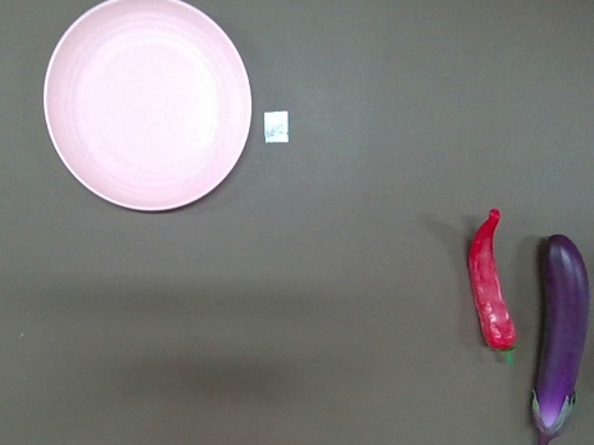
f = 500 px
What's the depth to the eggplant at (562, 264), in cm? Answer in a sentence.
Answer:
The eggplant at (562, 264) is at a depth of 51.8 centimetres.
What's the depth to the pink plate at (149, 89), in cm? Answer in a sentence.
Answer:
The pink plate at (149, 89) is at a depth of 49.2 centimetres.
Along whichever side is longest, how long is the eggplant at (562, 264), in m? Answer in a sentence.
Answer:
The object referred to as the eggplant at (562, 264) is roughly 0.222 metres long.
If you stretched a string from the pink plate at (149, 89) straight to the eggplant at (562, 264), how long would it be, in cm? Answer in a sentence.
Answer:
The distance from the pink plate at (149, 89) to the eggplant at (562, 264) is 46.3 centimetres.
